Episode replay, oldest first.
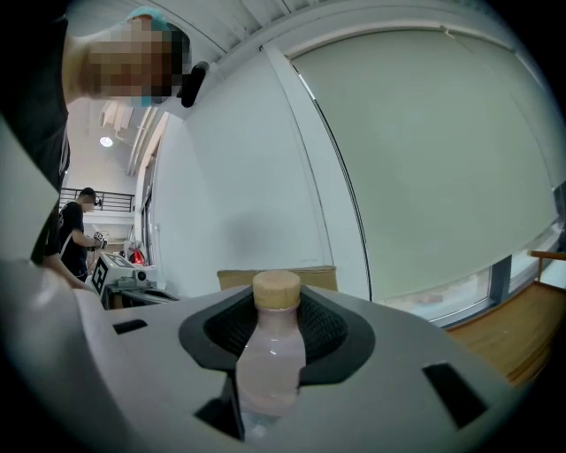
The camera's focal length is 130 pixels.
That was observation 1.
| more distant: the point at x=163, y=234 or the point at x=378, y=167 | point at x=163, y=234 |
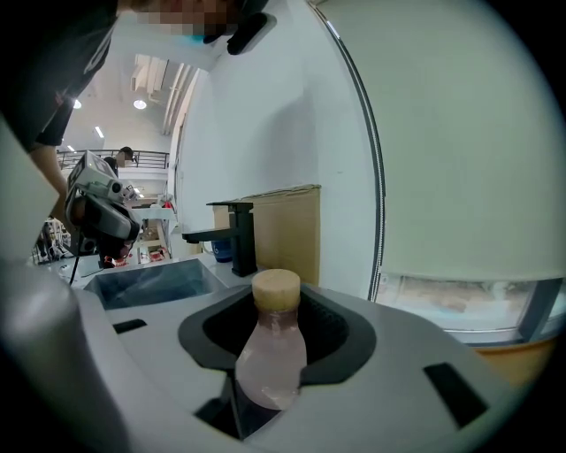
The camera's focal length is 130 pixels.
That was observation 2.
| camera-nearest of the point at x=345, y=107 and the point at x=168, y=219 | point at x=345, y=107 |
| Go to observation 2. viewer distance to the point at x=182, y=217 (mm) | 1554 |
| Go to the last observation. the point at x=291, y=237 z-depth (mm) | 310 |
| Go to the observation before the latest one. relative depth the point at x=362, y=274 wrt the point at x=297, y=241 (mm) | -130 |
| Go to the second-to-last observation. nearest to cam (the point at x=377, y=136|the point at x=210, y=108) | point at x=377, y=136 |
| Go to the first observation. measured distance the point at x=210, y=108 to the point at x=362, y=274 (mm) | 1623 |
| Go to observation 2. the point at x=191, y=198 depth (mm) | 1142 |
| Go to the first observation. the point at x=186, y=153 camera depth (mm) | 1045 |
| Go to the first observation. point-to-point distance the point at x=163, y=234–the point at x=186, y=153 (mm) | 990 |
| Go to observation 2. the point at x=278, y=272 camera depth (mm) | 102 |
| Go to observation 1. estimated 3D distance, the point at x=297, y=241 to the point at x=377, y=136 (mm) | 648 |
